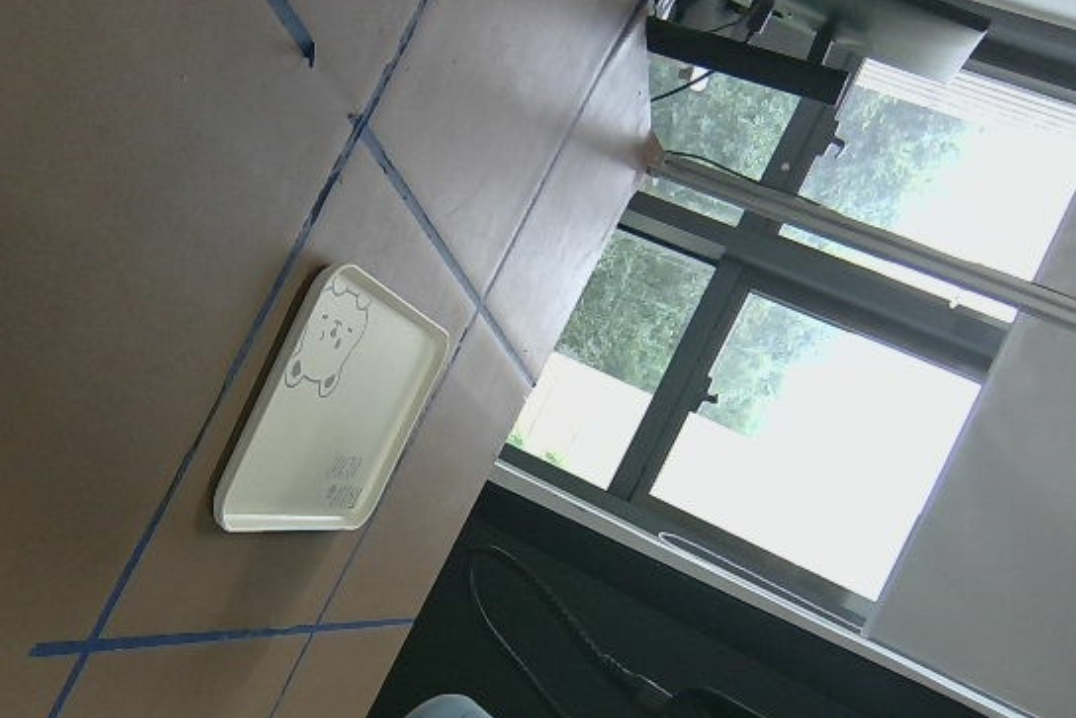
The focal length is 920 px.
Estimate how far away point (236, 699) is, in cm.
88.2
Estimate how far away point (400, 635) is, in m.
1.332
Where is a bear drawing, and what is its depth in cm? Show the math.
Pixel: (339, 317)
Edges: (309, 381), (353, 288)
Span in pixels = √((353 − 309)² + (381 − 288)²) = 103 px
True span ≈ 8.1 cm
Depth = focal length × true span / span in pixels = 920 × 8.1 / 103 = 72.3 cm
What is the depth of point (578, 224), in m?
1.221
